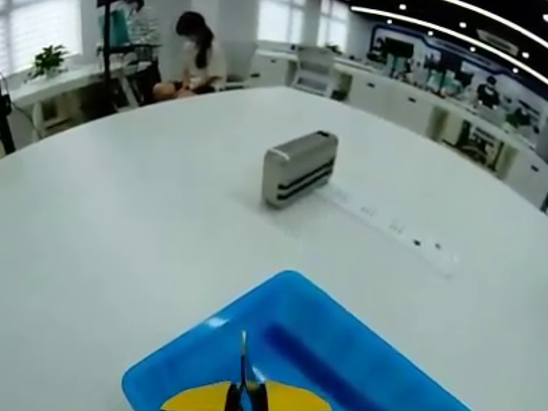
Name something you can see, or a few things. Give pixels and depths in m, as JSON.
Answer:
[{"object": "blue container", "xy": [362, 392], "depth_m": 0.146}]

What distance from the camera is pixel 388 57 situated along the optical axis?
4.365 m

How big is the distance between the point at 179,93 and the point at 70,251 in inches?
73.67

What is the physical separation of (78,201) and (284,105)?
57.7 centimetres

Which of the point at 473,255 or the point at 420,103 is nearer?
the point at 473,255

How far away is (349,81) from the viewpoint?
8.262 feet

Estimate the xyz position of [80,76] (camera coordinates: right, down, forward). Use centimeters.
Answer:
(-127.0, -94.8, 147.5)

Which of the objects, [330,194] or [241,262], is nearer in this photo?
[241,262]

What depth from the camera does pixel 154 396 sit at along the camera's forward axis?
101mm

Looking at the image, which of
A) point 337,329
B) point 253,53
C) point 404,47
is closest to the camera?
point 337,329

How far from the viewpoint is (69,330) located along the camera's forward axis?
0.512 feet

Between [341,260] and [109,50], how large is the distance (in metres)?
1.694

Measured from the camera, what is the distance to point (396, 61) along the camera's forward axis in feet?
14.185

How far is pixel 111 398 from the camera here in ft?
0.411

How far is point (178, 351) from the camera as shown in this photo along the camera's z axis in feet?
0.397

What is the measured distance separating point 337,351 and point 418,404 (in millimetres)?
63

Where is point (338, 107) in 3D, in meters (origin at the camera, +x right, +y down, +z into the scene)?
(0.199, -0.301, 0.819)

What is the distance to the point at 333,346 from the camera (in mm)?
156
